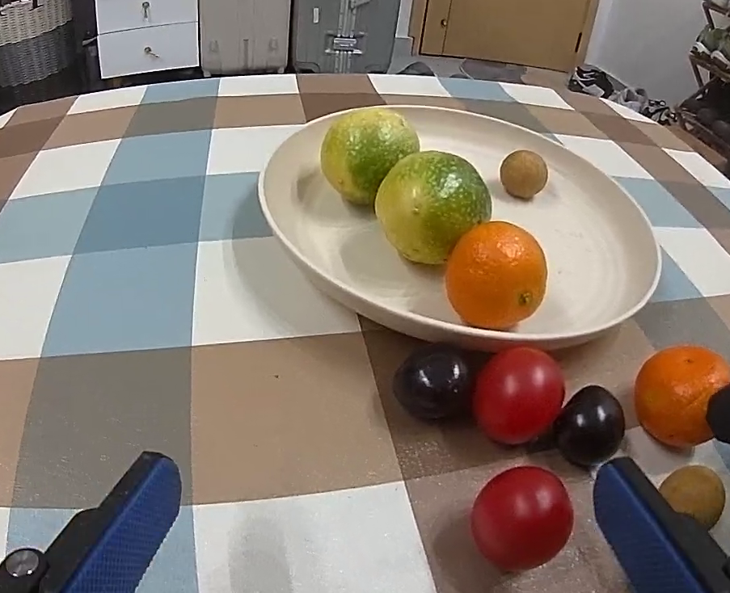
Next, the distance between the spot at [471, 427] and the spot at [649, 109].
[A] 95.5 inches
[B] 192.9 inches
=> [A] 95.5 inches
How far from the spot at [463, 380] is the spot at [231, 435]?
[A] 7.6 inches
[B] 3.7 inches
[C] 15.6 inches
[D] 1.8 inches
=> [B] 3.7 inches
Length of the straight line joining the spot at [222, 186] and the spot at [223, 384]?
[A] 6.4 inches
[B] 11.9 inches
=> [A] 6.4 inches
